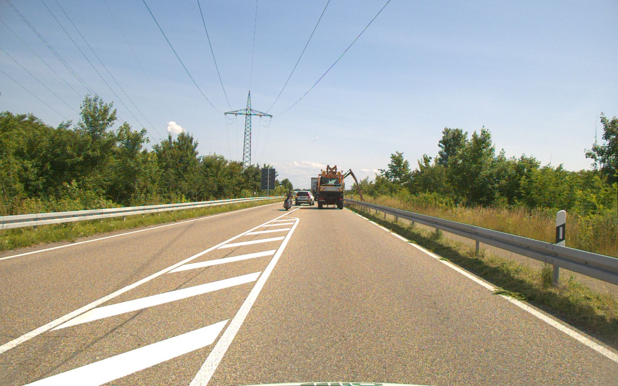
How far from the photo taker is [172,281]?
8661mm

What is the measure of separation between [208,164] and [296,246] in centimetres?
5626

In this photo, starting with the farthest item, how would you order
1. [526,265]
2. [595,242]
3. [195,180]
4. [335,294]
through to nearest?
1. [195,180]
2. [595,242]
3. [526,265]
4. [335,294]

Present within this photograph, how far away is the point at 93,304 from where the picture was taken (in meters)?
6.82

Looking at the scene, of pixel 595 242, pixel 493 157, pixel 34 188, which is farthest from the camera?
pixel 493 157

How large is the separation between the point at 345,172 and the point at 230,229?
3214cm

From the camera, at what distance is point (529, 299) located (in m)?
7.52

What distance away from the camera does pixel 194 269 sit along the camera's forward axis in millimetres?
9990

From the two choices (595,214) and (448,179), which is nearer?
(595,214)

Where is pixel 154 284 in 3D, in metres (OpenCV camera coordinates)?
(-2.59, 1.46, 8.45)

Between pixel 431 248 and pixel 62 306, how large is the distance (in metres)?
9.71

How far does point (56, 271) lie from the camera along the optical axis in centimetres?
957

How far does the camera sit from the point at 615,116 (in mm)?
27416

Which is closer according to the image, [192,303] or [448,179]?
[192,303]

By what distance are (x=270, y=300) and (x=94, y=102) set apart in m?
25.5

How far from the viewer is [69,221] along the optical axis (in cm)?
1562

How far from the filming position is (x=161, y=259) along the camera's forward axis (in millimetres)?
11378

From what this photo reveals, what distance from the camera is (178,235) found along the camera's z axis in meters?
17.0

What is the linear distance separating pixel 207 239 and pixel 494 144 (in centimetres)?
3043

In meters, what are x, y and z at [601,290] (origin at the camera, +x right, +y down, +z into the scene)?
(4.82, 1.62, 8.71)

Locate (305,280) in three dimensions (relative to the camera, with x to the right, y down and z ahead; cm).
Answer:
(-15, 148, 897)

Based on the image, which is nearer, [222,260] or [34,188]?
[222,260]

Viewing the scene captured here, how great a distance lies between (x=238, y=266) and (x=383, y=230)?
34.7 ft
